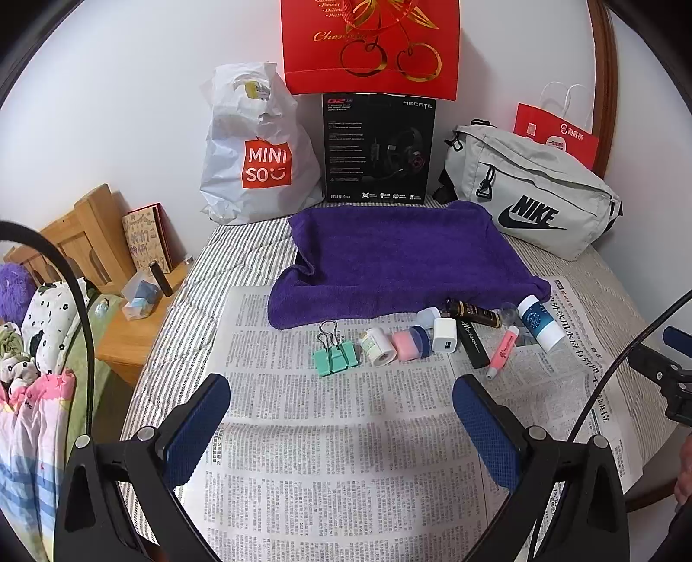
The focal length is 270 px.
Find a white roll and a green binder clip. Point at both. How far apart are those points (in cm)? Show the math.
White roll: pixel (379, 346), depth ≈ 25.6 cm
Green binder clip: pixel (335, 357), depth ≈ 26.3 cm
Gap across the image ≈ 4.5 cm
Depth gap = 26.3 - 25.6 = 0.7 cm
Distance = √(gap across the image² + depth gap²) = √(4.5² + 0.7²) = 4.6 cm
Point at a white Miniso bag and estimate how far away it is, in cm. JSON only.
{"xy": [255, 151], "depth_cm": 37.8}
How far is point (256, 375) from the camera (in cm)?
26.2
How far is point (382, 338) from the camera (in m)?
0.26
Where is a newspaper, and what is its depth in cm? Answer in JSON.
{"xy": [329, 432], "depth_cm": 21.3}
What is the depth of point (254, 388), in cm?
25.1
